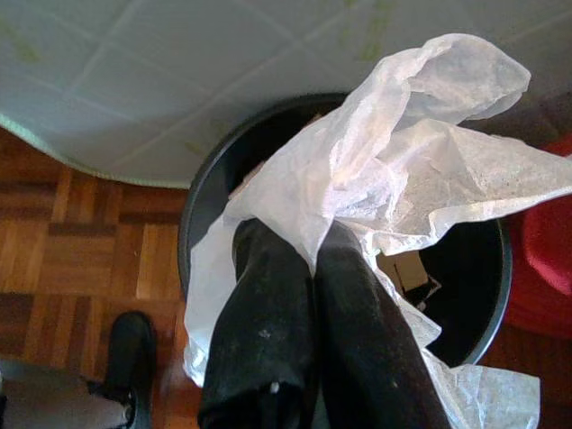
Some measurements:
How far from the camera would you say the spot at pixel column 304, row 278 is in millimeters? Just the number. 62
The spot at pixel column 387, row 41 — depth in millimeters? Just the number. 275
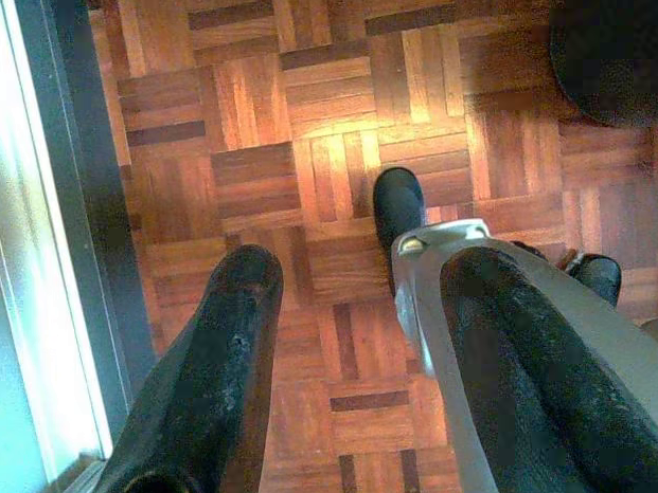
How far from the camera would you say the spot at pixel column 132, row 291 is in millimeters? Just the number. 655
The spot at pixel column 288, row 366 — depth in millimeters? Just the number. 681
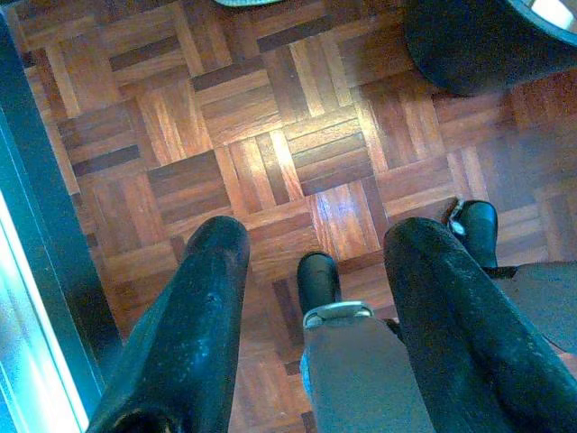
How far from the camera would you say the spot at pixel column 134, row 125 is in millimeters? Just the number. 632
The spot at pixel column 415, row 54 — depth in millimeters? Just the number. 592
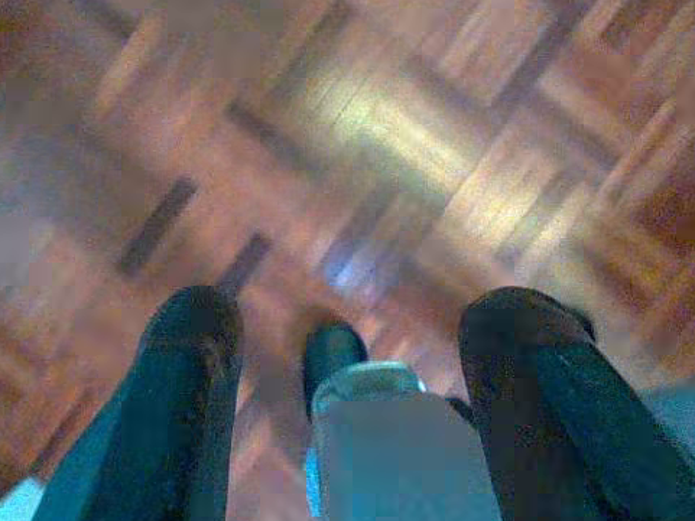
How far from the camera would you say the spot at pixel column 669, row 254 is in millimeters? Just the number. 682
The spot at pixel column 155, row 234 — depth in millimeters? Just the number. 627
